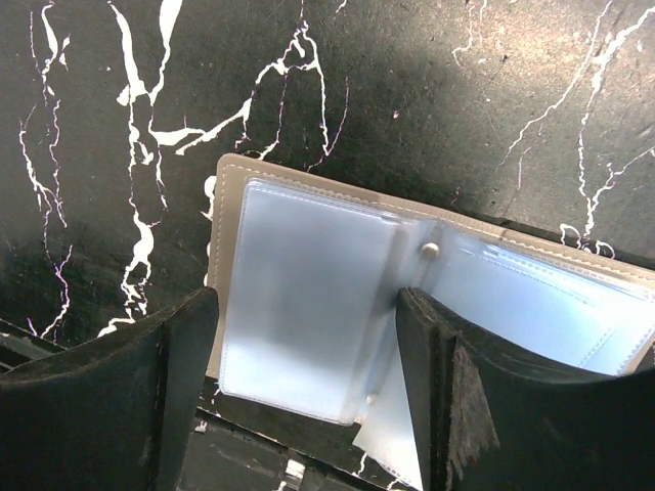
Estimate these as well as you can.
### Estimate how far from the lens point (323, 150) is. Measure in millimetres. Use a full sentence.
The distance between the lens and point (323, 150) is 140 mm.

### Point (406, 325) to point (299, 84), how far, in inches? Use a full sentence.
The 3D distance between point (406, 325) and point (299, 84) comes to 3 in.

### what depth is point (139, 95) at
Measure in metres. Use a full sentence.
Looking through the camera, point (139, 95) is about 0.15 m away.

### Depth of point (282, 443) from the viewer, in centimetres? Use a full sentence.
The camera sees point (282, 443) at a depth of 20 cm.

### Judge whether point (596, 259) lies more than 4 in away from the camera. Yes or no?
Yes.

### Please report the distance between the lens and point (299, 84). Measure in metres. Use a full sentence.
The camera sees point (299, 84) at a depth of 0.13 m.

